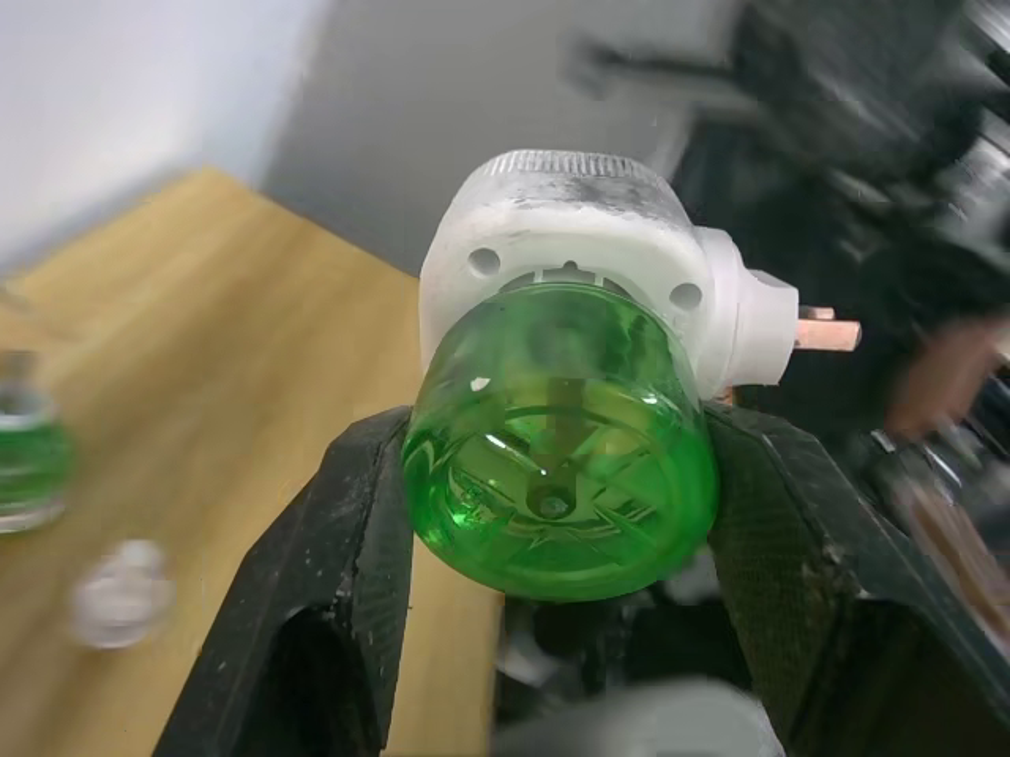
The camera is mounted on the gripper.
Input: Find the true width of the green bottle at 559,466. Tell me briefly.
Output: Roughly 40 millimeters.
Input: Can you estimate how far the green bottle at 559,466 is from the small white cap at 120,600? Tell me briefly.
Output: I'd say 215 millimeters.
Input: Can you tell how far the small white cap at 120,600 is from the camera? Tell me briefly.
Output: Looks like 225 millimeters.
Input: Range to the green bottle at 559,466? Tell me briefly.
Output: Looks like 83 millimeters.
